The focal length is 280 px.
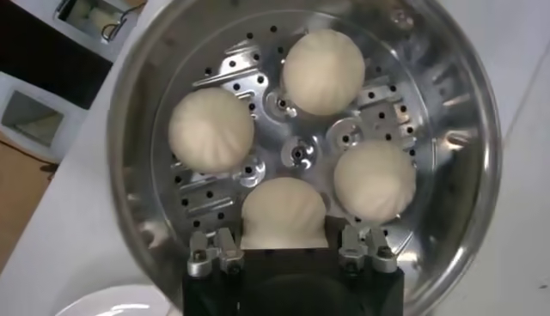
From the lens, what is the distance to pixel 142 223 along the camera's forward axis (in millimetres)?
217

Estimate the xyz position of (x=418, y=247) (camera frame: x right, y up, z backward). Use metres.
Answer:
(0.124, -0.074, -0.247)

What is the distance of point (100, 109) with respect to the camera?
0.408 m

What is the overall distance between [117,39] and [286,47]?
915 millimetres

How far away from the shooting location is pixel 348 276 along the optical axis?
14.1cm

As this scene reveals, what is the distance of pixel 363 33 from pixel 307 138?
116 millimetres

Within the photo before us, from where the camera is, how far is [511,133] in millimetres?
458

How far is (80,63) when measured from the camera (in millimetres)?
821

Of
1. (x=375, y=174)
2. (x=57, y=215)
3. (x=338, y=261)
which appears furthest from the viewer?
(x=57, y=215)

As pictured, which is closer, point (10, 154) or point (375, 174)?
point (375, 174)

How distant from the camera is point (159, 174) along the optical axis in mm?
259

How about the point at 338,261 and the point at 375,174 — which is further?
the point at 375,174

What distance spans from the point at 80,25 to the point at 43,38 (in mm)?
309

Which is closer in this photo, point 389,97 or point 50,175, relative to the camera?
point 389,97

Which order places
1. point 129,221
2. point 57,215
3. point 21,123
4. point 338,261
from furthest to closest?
1. point 21,123
2. point 57,215
3. point 129,221
4. point 338,261

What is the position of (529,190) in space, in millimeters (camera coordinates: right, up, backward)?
(411, -44, -456)

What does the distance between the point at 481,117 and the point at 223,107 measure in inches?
8.12

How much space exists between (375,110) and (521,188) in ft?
1.189

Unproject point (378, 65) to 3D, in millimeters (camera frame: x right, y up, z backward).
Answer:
(99, 95, -274)

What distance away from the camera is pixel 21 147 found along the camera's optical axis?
0.897m

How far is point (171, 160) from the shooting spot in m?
0.266

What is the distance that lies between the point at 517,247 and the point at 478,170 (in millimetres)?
346

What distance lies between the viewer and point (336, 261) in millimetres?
153
